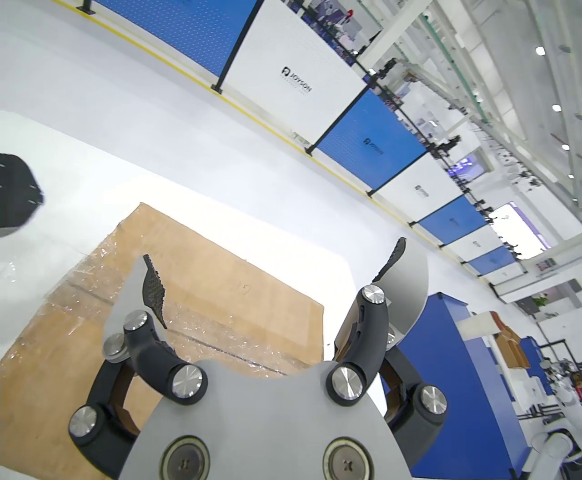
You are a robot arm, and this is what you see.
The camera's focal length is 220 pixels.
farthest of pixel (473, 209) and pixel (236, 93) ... Pixel (473, 209).
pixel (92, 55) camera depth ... 1.6 m.
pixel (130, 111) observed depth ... 1.5 m.
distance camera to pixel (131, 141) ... 1.4 m.
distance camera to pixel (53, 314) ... 0.2 m.
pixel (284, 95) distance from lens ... 2.6 m.
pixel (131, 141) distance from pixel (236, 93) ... 1.6 m.
